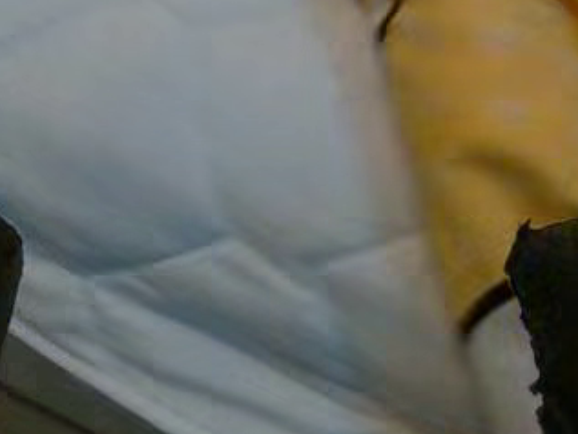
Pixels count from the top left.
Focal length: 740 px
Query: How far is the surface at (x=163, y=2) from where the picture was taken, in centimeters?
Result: Depth: 30.8 cm.
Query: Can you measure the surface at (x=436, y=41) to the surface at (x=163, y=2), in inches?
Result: Approximately 4.8 in.
